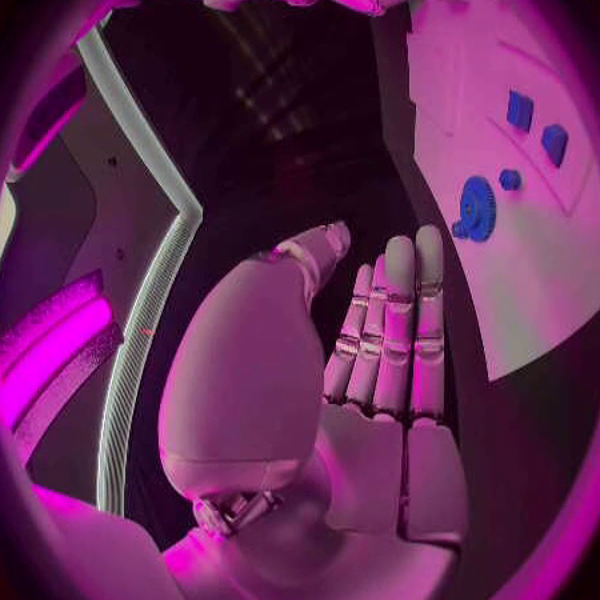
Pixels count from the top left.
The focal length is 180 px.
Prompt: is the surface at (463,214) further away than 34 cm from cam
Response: no

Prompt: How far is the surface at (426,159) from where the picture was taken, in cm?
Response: 26.6 cm

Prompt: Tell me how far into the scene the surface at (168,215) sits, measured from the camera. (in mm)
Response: 1407 mm

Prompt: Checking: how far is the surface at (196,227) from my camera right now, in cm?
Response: 164.3 cm

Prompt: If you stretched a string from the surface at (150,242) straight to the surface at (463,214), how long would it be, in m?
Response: 1.944 m

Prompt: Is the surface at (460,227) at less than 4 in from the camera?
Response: no

